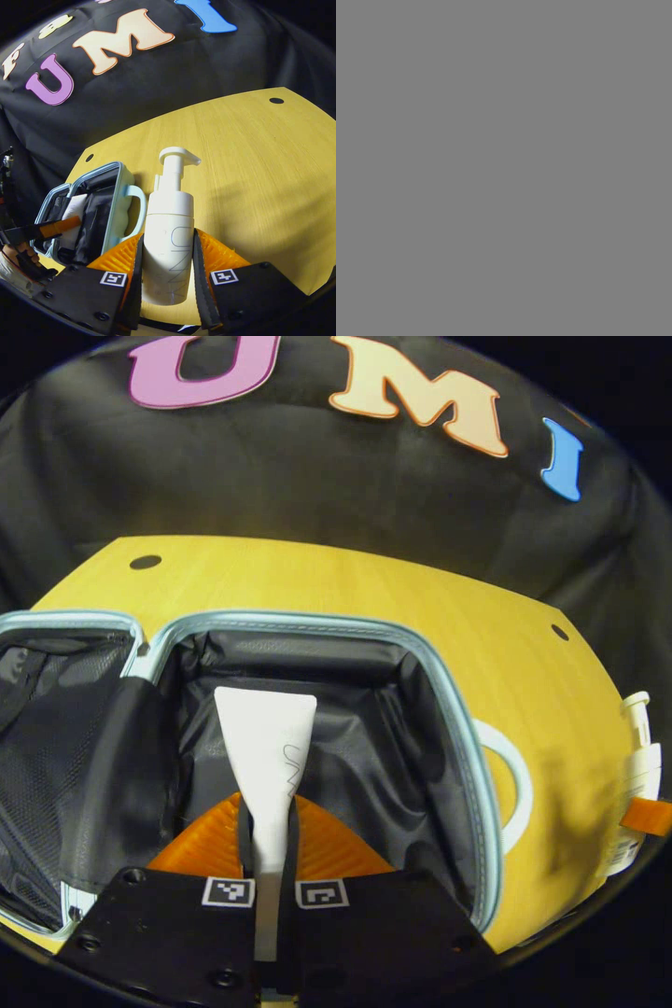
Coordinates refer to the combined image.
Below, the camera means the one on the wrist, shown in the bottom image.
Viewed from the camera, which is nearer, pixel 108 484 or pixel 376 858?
pixel 376 858

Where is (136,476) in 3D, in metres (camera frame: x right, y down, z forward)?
(-0.351, -0.442, 0.358)

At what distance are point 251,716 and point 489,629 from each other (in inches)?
17.98

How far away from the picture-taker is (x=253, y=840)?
9.7cm

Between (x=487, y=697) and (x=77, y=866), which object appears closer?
(x=77, y=866)

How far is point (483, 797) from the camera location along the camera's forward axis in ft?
0.493

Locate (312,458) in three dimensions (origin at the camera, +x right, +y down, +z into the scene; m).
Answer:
(-0.014, -0.422, 0.396)

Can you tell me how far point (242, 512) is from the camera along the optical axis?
0.476 meters

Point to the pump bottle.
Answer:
[641,775]

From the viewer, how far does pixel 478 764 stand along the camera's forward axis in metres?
0.165

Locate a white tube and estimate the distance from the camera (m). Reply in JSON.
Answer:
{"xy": [267, 747], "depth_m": 0.130}

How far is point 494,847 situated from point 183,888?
0.162 meters

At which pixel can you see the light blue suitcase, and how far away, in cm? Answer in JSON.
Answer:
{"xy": [332, 623], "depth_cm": 23.5}

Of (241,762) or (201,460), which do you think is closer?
(241,762)

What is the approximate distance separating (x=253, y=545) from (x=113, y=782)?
1.705 ft

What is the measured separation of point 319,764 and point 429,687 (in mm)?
102

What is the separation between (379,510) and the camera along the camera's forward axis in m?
0.491

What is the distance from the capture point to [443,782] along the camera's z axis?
0.587 feet

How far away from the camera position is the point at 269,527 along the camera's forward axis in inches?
20.04

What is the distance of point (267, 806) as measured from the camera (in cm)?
11.4
